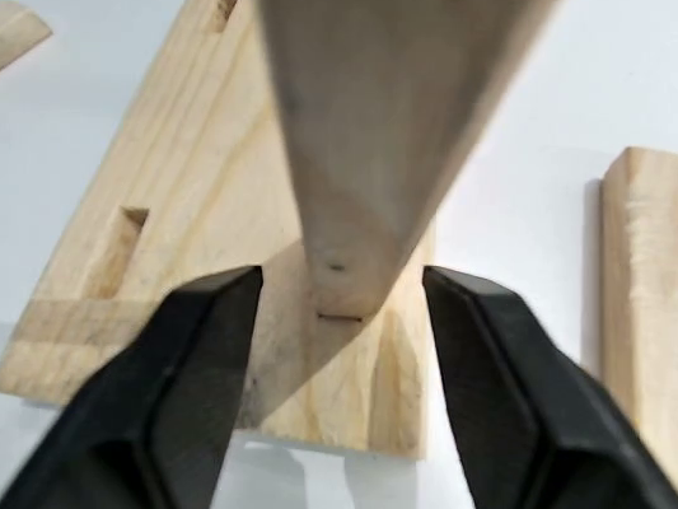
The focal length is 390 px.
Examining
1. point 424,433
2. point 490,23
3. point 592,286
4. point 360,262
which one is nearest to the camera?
point 490,23

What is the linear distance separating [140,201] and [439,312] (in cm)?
11.8

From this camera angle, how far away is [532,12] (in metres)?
0.033

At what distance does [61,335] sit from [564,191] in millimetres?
189

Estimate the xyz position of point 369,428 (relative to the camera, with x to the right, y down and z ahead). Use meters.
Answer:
(0.008, 0.047, 0.103)

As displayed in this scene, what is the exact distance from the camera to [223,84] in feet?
0.563

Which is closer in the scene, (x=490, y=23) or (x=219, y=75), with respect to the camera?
(x=490, y=23)

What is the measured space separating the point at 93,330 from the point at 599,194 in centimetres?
18.9

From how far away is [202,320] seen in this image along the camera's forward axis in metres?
0.066

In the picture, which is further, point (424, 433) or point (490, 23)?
point (424, 433)

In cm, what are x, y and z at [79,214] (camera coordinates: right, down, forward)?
(-9.9, -1.5, 14.6)

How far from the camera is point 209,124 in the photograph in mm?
160

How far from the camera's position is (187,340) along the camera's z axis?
2.43 inches

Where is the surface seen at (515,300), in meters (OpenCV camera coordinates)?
(0.032, 0.008, 0.070)

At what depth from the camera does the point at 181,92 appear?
0.569 feet

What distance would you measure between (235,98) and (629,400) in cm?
17.3

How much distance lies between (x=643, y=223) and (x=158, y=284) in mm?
158

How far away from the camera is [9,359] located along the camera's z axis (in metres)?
0.119

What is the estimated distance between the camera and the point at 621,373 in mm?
111

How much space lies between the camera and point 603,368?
0.399ft

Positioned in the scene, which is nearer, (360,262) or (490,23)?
(490,23)

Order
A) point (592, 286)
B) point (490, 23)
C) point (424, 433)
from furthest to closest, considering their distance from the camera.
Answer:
point (592, 286) → point (424, 433) → point (490, 23)

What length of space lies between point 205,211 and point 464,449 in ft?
0.362
